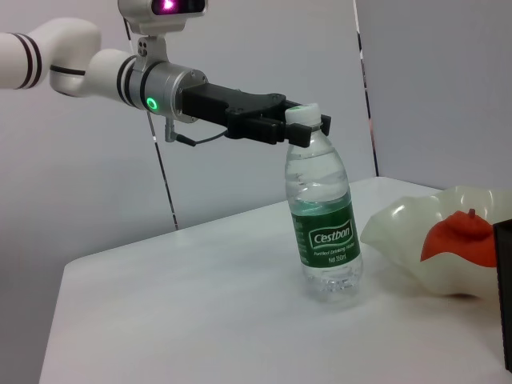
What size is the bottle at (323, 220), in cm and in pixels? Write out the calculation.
Real size ≈ 19.5 cm
Edge pixels: (301, 105), (339, 299)
Size in pixels = √((339 - 301)² + (299 - 105)²) = 198 px
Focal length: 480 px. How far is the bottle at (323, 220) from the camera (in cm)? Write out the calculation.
Distance = focal length × real size / size in pixels = 480 × 19.5 / 198 = 47.3 cm
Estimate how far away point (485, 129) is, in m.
0.675
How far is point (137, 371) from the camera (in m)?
0.434
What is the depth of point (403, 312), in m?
0.447
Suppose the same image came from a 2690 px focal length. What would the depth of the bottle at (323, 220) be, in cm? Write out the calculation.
Distance = focal length × real size / size in pixels = 2690 × 19.5 / 198 = 264.9 cm
